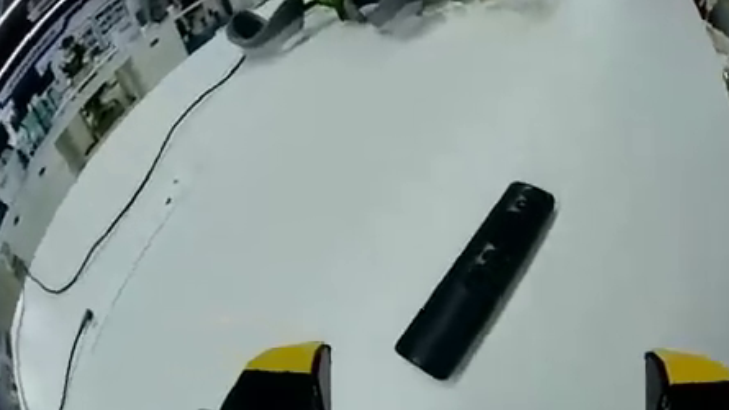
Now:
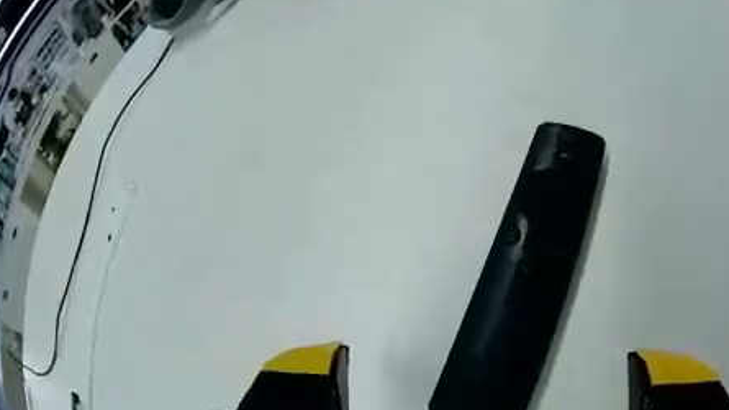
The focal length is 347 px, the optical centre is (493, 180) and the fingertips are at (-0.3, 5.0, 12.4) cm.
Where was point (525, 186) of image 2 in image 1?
[493, 220]
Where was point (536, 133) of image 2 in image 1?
[507, 188]
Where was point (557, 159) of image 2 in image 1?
[518, 206]
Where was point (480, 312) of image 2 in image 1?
[446, 292]
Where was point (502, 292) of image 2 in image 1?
[464, 281]
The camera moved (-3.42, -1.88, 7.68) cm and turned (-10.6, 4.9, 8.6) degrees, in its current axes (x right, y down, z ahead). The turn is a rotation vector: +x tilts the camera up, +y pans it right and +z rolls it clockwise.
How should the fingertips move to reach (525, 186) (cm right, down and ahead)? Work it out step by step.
In image 1: (493, 220)
Lens distortion: small
Corrected for the turn = (493, 220) rotated by (10.6, -4.9, -8.6) degrees = (465, 158)
Parallax in x = 465 − 525 = -60 px
Pixels from centre = 465 − 493 = -28 px
Depth = (focal length × move right − pixels from centre × move ahead) ÷ parallax = (347 × (-3.42) − (-28) × 7.68) ÷ (-60) = (-1186.74 − (-215.04)) ÷ (-60) = -971.7 ÷ (-60) = 16.2 cm
Right of the camera = (x − centre x) × depth ÷ focal length = (525 − 493) × 16.2 ÷ 347 = 1.5 cm
Down from the camera = (y − centre y) × depth ÷ focal length = (186 − 180) × 16.2 ÷ 347 = 0.3 cm
Offset = (right, down, depth) − fingertips = (1.5, 0.3, 16.2) − (-0.3, 5.0, 12.4) = (1.8, -4.7, 3.8) cm
Would closing now pinch that exact spot? no
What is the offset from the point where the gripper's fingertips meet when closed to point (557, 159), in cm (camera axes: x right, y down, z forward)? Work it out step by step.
In image 1: (518, 206)
Lens distortion: small
Corrected for the turn = (518, 206) rotated by (10.6, -4.9, -8.6) degrees = (487, 140)
Parallax in x = 487 − 557 = -70 px
Pixels from centre = 487 − 493 = -6 px
Depth = (focal length × move right − pixels from centre × move ahead) ÷ parallax = (347 × (-3.42) − (-6) × 7.68) ÷ (-70) = (-1186.74 − (-46.08)) ÷ (-70) = -1140.66 ÷ (-70) = 16.3 cm
Right of the camera = (x − centre x) × depth ÷ focal length = (557 − 493) × 16.3 ÷ 347 = 3.0 cm
Down from the camera = (y − centre y) × depth ÷ focal length = (159 − 180) × 16.3 ÷ 347 = -1.0 cm
Offset = (right, down, depth) − fingertips = (3.0, -1.0, 16.3) − (-0.3, 5.0, 12.4) = (3.3, -6.0, 3.9) cm
Would closing now pinch that exact spot? no
